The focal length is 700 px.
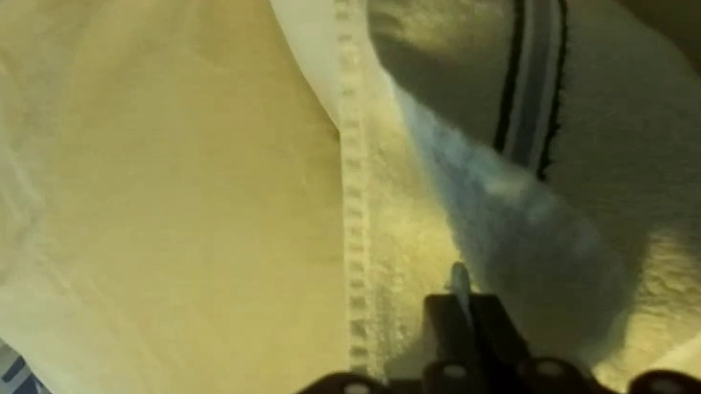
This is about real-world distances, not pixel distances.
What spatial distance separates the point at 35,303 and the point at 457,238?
447mm

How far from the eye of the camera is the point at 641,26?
227mm

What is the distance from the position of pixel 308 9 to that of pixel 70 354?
0.359m

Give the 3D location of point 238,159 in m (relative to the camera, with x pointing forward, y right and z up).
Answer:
(0.425, -0.068, 0.022)

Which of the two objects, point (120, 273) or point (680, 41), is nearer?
point (680, 41)

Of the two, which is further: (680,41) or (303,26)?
(303,26)

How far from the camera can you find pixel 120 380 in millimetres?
535

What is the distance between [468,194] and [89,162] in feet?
1.090

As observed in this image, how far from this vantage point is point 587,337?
18.2cm

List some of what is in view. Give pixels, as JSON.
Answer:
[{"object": "lifted towel", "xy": [690, 176]}]

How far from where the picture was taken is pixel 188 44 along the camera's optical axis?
0.413 meters

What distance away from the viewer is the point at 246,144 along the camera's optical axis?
422mm

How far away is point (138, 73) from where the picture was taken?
424 millimetres

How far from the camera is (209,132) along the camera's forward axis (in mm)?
423

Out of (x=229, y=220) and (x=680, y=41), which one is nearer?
(x=680, y=41)

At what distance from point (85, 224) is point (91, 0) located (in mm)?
145

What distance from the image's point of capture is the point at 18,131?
1.528 feet

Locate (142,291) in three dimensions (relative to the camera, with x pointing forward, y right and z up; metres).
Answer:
(0.478, -0.143, -0.065)
